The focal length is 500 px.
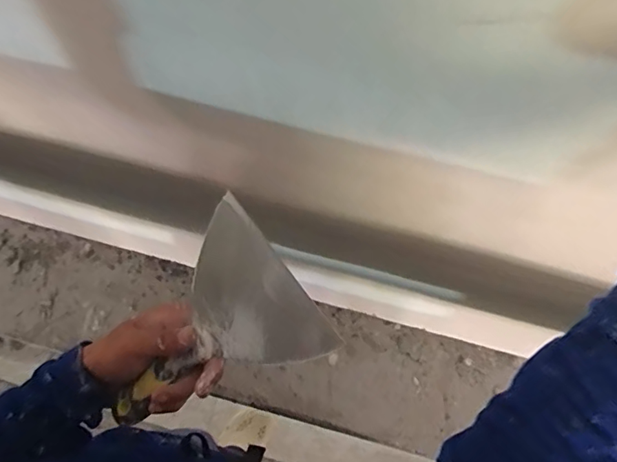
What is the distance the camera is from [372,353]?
24.63 inches

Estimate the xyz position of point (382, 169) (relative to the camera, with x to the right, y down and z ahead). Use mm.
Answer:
(85, -71, 572)

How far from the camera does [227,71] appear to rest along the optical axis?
16.63 inches

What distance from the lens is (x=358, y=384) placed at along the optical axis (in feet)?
2.032

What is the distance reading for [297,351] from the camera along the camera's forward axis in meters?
0.355

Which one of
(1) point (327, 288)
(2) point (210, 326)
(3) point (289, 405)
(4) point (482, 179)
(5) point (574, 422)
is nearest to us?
(5) point (574, 422)

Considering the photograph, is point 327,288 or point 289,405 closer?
point 289,405

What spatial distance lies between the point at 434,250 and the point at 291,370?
0.871 ft

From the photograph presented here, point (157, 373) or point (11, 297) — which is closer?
point (157, 373)

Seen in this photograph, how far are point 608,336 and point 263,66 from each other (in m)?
0.316

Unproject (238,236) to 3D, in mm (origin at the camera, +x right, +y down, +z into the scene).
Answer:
(-54, 4, 382)

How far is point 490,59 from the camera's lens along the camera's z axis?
354 mm

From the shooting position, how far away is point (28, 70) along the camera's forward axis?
0.528m

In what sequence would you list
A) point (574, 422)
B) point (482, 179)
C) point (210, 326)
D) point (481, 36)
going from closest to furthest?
1. point (574, 422)
2. point (481, 36)
3. point (210, 326)
4. point (482, 179)

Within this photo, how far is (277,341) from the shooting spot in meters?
0.359

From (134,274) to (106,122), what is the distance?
0.196 m

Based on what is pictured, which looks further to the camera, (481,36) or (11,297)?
(11,297)

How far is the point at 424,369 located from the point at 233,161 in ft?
1.179

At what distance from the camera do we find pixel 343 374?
621 mm

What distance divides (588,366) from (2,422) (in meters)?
0.420

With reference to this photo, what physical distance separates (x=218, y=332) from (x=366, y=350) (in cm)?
29.4

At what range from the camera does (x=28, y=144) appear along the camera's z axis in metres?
0.715

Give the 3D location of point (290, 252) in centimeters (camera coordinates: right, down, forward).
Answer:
(-3.1, 3.7, 84.9)
